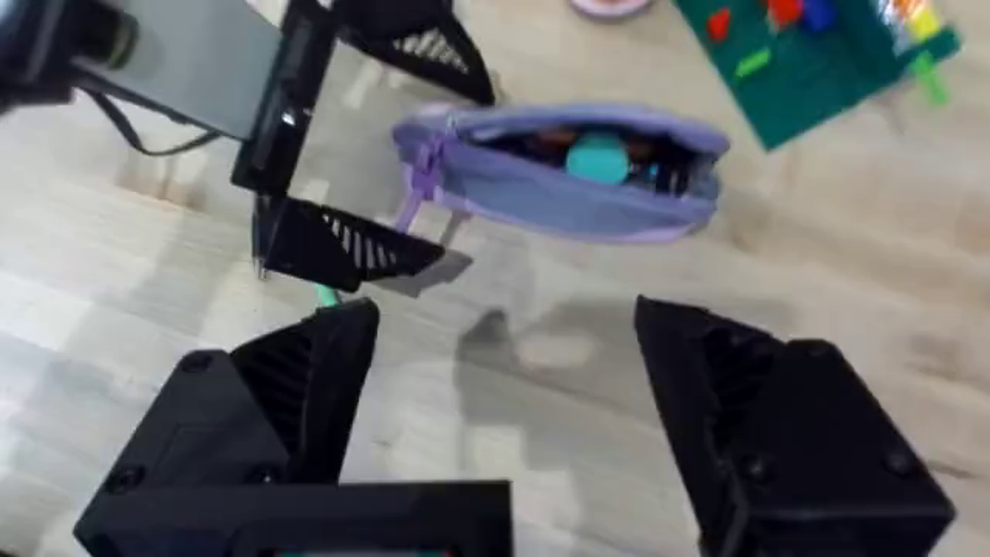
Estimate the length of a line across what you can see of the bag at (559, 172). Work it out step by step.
Physical size ≈ 19.8 cm
Endpoints: (407, 172), (712, 172)
Size in pixels = 712 - 407 = 305 px
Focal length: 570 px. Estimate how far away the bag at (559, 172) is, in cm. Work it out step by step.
Depth = focal length · physical size / size in pixels = 570 · 19.8 / 305 = 37.0 cm
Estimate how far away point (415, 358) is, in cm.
41.8
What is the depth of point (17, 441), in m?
0.43
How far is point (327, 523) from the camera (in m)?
0.10
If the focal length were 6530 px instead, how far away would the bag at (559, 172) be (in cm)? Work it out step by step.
Depth = focal length · physical size / size in pixels = 6530 · 19.8 / 305 = 423.9 cm
